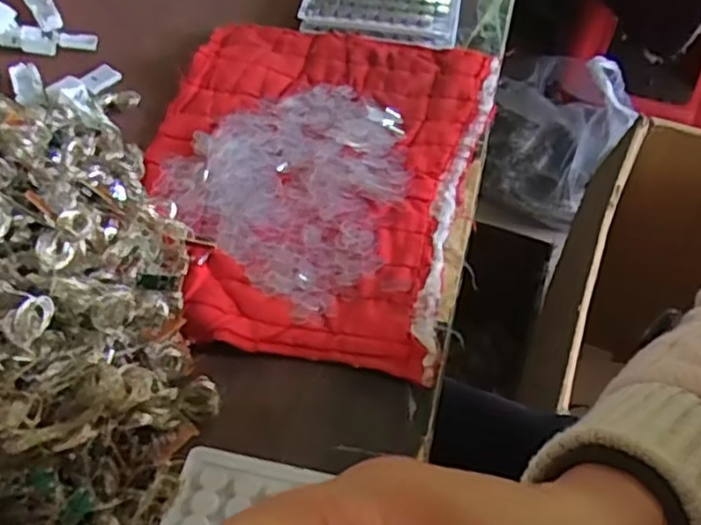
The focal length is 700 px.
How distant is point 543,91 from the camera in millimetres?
1486

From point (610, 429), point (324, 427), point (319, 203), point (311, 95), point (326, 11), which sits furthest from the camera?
point (326, 11)

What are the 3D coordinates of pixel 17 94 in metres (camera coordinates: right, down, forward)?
(-0.247, -0.125, 0.531)

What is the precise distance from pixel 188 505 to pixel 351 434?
86mm

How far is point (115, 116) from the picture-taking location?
53.4 centimetres

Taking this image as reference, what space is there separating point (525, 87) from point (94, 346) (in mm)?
1315

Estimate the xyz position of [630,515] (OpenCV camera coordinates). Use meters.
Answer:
(0.084, 0.075, 0.208)

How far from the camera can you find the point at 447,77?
54.2 centimetres

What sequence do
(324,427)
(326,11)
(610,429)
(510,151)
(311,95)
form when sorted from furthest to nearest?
(510,151), (326,11), (311,95), (324,427), (610,429)

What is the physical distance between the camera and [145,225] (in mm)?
422

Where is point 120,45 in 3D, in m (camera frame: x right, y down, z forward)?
(-0.185, -0.175, 0.572)

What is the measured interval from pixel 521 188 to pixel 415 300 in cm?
103.2

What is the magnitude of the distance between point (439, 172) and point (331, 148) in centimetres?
7.6

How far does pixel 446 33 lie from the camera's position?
1.887 feet

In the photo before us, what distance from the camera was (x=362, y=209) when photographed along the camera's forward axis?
0.458m

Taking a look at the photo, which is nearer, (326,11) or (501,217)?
(326,11)

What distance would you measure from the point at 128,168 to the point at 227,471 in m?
0.224

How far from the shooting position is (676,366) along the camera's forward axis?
0.928 ft

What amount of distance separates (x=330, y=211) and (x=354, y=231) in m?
0.023

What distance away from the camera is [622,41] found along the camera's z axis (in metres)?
1.372

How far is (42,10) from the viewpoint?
59.8 cm

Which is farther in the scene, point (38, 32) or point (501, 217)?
point (501, 217)

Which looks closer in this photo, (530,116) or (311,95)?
(311,95)
